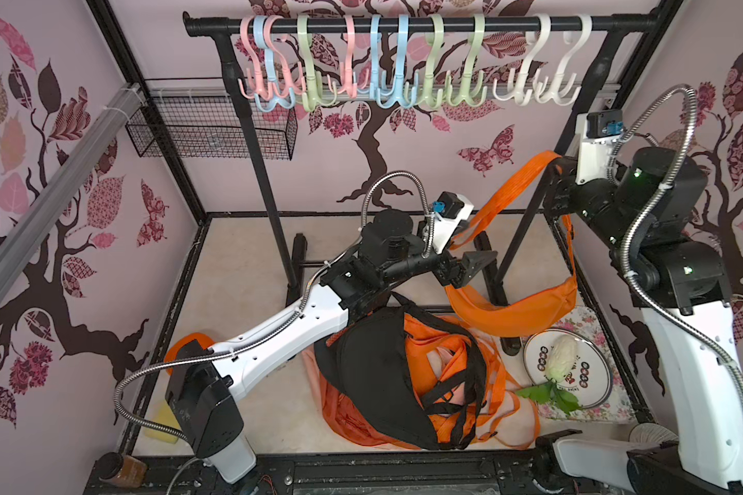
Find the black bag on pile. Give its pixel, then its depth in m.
(408, 371), 0.805 m
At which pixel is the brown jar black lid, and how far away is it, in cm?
(113, 469), 67.3 cm
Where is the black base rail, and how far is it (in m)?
(488, 475), 0.759 m
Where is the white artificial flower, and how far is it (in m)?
(561, 358), 0.866 m
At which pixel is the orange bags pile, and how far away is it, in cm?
(384, 375), 77.4 cm
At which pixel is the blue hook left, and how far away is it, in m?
(259, 24), 0.512 m
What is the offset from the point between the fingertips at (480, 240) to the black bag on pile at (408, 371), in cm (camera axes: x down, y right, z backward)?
28.0, -10.6, -15.6
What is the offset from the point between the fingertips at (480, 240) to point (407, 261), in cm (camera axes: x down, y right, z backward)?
3.4, -13.4, 7.2
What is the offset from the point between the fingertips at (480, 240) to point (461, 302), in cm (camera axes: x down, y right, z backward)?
13.1, 0.5, -14.7
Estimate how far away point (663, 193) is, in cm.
38.6
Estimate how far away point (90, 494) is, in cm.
74.0
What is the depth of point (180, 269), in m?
1.153
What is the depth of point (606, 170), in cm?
47.8
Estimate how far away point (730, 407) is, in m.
0.369
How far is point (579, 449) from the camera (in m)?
0.595
